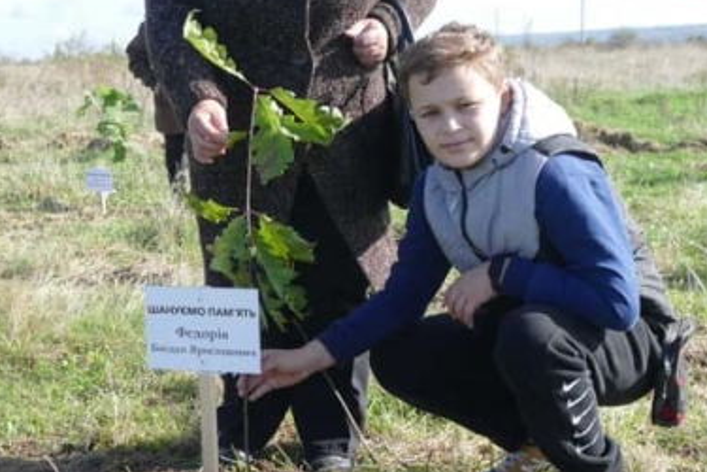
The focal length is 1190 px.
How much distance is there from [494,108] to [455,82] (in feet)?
0.41

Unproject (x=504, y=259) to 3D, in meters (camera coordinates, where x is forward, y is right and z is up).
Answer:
(2.69, 0.34, -0.05)

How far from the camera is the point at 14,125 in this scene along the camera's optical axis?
1475cm

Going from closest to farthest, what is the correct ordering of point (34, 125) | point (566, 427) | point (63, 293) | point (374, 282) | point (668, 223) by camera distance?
point (566, 427)
point (374, 282)
point (63, 293)
point (668, 223)
point (34, 125)

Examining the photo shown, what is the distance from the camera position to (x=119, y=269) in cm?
605

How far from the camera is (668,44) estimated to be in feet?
136

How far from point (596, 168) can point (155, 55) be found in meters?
1.14

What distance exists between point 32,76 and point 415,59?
2055 centimetres

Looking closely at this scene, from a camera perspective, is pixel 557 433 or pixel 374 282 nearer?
pixel 557 433

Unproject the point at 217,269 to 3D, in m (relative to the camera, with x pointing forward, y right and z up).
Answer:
(2.86, -0.33, -0.08)

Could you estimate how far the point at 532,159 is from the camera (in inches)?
105

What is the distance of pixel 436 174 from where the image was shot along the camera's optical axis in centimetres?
287

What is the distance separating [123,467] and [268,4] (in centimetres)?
141

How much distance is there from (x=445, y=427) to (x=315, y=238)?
2.76 feet

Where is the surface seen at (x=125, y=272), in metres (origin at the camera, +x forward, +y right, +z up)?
(5.98, -1.16, -0.19)

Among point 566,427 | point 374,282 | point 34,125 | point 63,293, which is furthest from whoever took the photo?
point 34,125

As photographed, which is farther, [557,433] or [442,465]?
[442,465]

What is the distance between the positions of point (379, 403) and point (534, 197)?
1410 millimetres

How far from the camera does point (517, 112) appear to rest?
273 cm

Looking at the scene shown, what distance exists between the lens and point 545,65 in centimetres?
2936

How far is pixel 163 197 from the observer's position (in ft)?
27.2

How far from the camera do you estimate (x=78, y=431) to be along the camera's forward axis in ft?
12.3

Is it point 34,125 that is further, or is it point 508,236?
point 34,125
